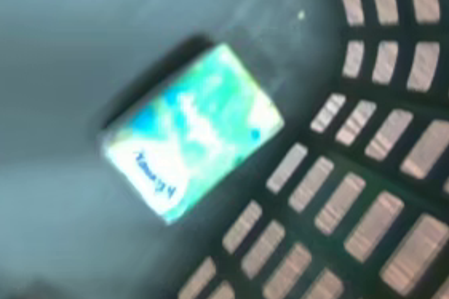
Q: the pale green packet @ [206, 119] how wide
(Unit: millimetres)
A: 52
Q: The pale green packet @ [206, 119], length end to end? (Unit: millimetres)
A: 75
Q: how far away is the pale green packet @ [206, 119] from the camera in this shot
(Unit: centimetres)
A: 24.1
